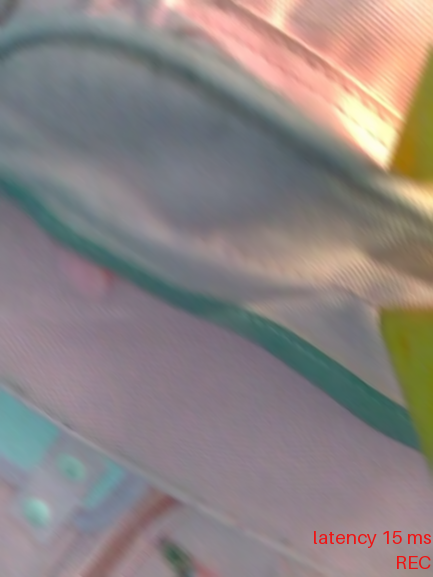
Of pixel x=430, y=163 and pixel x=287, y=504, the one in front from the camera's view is pixel x=430, y=163.
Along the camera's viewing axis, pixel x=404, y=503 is 0.181 metres out.
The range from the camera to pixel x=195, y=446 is 0.209 metres.
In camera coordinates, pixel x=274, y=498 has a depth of 0.199 metres.
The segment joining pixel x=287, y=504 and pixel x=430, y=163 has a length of 0.170 metres.
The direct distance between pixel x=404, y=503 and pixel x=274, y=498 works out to 0.052 metres.
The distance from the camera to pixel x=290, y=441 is 0.196 metres.
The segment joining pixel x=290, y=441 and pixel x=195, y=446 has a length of 0.043 metres.
